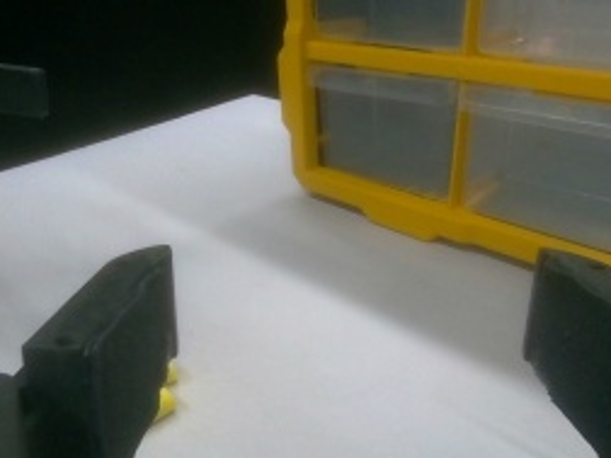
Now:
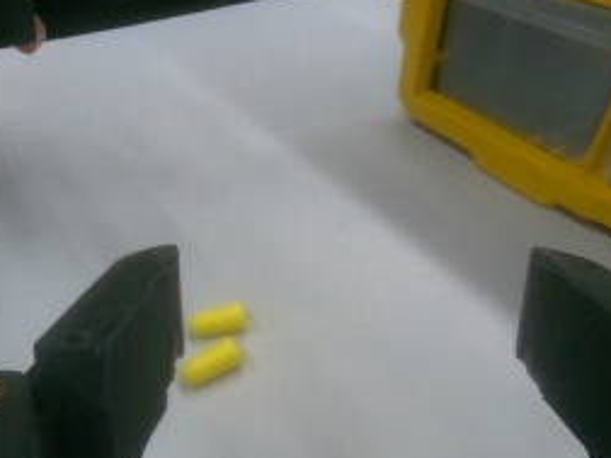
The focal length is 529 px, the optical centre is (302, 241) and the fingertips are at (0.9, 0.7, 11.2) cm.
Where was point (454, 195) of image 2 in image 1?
[353, 245]
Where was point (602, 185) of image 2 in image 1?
[467, 213]
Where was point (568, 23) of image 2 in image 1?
[405, 91]
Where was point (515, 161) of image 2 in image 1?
[397, 209]
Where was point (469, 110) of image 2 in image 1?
[354, 176]
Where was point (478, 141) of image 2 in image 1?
[366, 199]
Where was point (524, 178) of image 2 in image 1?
[408, 221]
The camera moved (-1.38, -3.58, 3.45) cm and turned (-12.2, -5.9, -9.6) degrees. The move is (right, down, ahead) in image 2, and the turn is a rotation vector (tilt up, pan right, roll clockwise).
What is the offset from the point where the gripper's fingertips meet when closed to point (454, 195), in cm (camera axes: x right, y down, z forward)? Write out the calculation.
Match in image 1: (353, 245)
Lens distortion: small
With the camera's turn undone = (353, 245) rotated by (12.2, 5.9, 9.6) degrees = (418, 144)
Disparity in y = 144 - 195 = -51 px
Pixels from centre = 144 - 241 = -97 px
Depth = (focal length * move down - pixels from centre * move ahead) / disparity = (529 * (-3.58) - (-97) * 3.45) / (-51) = (-1893.82 - (-334.65)) / (-51) = -1559.17 / (-51) = 30.6 cm
Right of the camera = (x - centre x) * depth / focal length = (454 - 302) * 30.6 / 529 = 8.8 cm
Down from the camera = (y - centre y) * depth / focal length = (195 - 241) * 30.6 / 529 = -2.7 cm
From the fingertips = (right, down, depth) - fingertips = (8.8, -2.7, 30.6) - (0.9, 0.7, 11.2) = (7.9, -3.4, 19.4) cm
Would the fingertips close on that exact spot? no
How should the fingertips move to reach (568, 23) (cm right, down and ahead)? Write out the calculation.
Match in image 1: (405, 91)
Lens distortion: small
With the camera's turn undone = (405, 91) rotated by (12.2, 5.9, 9.6) degrees = (511, -20)
Disparity in x = 511 - 568 = -57 px
Pixels from centre = 511 - 302 = 209 px
Depth = (focal length * move right - pixels from centre * move ahead) / disparity = (529 * (-1.38) - 209 * 3.45) / (-57) = (-730.02 - 721.05) / (-57) = -1451.07 / (-57) = 25.5 cm
Right of the camera ~ 13.0 cm
Down from the camera ~ -10.6 cm
From the fingertips = (right, down, depth) - fingertips = (13.0, -10.6, 25.5) - (0.9, 0.7, 11.2) = (12.1, -11.3, 14.3) cm
Would the fingertips close on that exact spot? no
